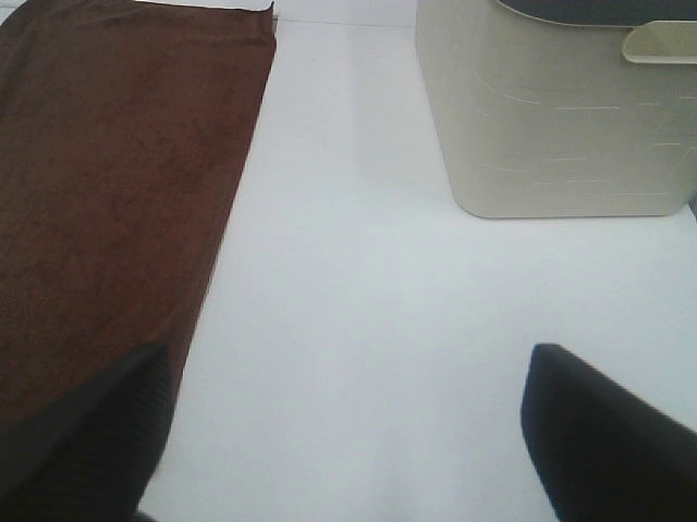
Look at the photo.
The point at (514, 157) appears at a camera distance of fifteen inches.
Weighing the cream bin at (555, 121) against the point at (478, 201) for camera distance, the nearer is the cream bin at (555, 121).
The straight-line distance between the cream bin at (555, 121) and the point at (676, 483) is thirteen inches.
The 3D distance between the point at (514, 157) and the point at (532, 427) comes to twelve inches.
Between the point at (532, 427) and the point at (676, 483), the lens is nearest to the point at (676, 483).
